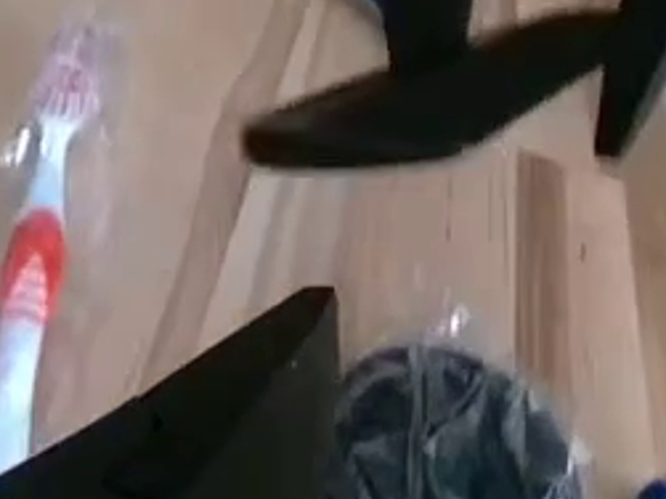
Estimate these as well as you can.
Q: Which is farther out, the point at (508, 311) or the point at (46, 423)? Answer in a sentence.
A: It would be the point at (508, 311).
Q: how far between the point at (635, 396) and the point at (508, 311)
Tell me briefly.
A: Roughly 46 millimetres.
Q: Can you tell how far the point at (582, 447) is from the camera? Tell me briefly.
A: Around 238 millimetres.
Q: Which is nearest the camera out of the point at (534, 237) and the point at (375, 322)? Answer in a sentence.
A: The point at (375, 322) is the nearer one.
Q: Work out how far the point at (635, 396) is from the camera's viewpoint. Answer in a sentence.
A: I'd say 254 millimetres.
